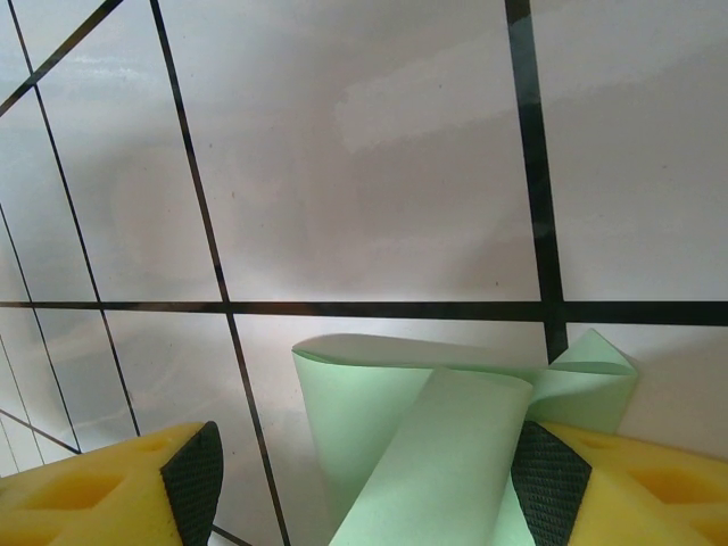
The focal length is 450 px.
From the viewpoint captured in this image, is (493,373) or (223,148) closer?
(493,373)

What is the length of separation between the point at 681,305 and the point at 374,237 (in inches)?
2.31

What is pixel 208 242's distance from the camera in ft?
0.46

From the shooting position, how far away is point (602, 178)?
71mm

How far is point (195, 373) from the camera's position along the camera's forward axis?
0.17 metres

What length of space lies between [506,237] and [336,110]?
47 millimetres

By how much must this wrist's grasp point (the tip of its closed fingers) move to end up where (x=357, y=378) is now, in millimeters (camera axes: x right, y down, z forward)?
(-4, -9, 20)

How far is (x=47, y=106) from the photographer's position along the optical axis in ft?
0.61

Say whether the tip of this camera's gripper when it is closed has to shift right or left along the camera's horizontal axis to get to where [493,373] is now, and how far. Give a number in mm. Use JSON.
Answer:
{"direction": "right", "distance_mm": 25}

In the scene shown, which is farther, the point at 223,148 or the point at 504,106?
the point at 223,148

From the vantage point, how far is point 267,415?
146 mm

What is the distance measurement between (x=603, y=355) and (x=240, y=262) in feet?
0.32

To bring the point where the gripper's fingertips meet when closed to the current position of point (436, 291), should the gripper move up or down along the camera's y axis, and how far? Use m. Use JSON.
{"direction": "up", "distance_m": 0.031}

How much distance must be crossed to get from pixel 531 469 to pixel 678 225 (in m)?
0.05

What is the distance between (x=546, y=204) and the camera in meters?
0.08

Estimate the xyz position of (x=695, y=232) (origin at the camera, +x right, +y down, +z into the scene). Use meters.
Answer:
(0.049, -0.007, 0.066)

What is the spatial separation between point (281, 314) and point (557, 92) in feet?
0.29

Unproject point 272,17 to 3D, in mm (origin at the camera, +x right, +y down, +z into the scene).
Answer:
(-21, -60, 103)

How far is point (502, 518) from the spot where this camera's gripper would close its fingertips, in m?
0.04

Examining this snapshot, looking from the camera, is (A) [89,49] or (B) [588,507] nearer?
(B) [588,507]

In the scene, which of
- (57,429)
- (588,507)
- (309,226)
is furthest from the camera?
(57,429)

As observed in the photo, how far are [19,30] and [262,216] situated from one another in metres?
0.15

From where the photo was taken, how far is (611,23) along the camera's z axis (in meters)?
0.07

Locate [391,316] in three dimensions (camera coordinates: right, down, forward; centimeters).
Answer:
(0.7, 0.9, 10.4)

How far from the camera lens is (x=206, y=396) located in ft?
0.55

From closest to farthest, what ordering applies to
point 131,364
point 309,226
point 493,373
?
point 493,373 → point 309,226 → point 131,364

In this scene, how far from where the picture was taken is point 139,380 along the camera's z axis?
0.655 ft
